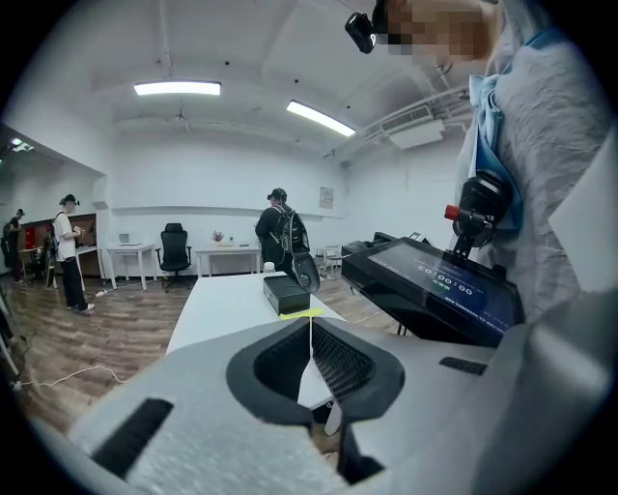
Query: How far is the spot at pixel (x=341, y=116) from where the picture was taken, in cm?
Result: 213.7 centimetres
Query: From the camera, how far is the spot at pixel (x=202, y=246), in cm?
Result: 260.9 centimetres
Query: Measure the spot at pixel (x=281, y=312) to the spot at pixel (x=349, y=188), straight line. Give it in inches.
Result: 158.6 inches
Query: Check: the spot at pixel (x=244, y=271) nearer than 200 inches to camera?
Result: yes
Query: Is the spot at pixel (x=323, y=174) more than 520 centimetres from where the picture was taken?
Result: no
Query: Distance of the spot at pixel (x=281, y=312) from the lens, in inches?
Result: 20.5 inches
